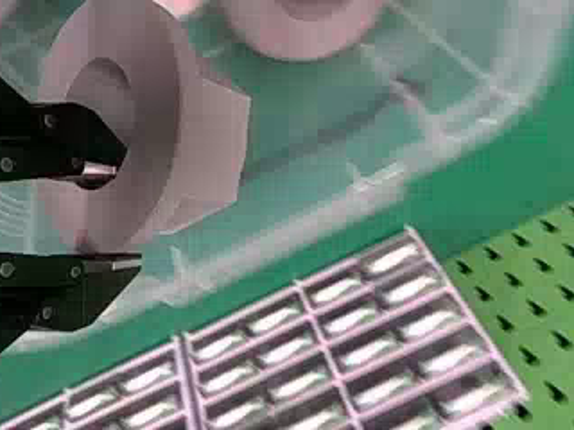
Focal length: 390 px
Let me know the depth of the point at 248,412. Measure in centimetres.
Approximately 42.7 centimetres.
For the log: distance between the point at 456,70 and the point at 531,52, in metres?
It's about 0.038 metres.
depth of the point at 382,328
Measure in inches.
17.1 inches from the camera.
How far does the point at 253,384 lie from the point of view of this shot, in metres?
It's roughly 0.444 metres from the lens.
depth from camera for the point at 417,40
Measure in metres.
0.205 metres.
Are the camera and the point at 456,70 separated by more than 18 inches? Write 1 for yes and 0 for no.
0
